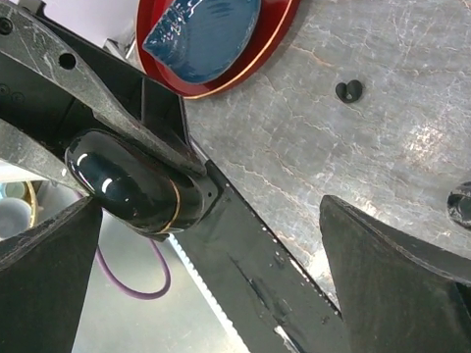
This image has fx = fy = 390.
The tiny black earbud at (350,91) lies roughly 283 millimetres from the fingertips.
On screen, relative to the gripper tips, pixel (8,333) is lower.
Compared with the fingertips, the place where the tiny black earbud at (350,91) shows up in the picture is higher.
